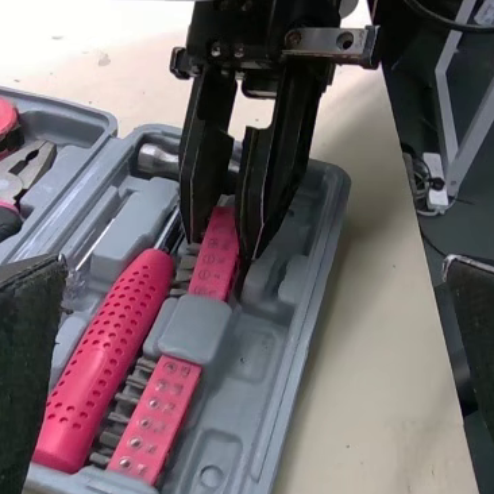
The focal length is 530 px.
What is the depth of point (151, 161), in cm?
25.9
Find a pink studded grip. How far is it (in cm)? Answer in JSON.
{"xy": [116, 332], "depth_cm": 19.4}
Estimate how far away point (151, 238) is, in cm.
23.0
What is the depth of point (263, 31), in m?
0.19
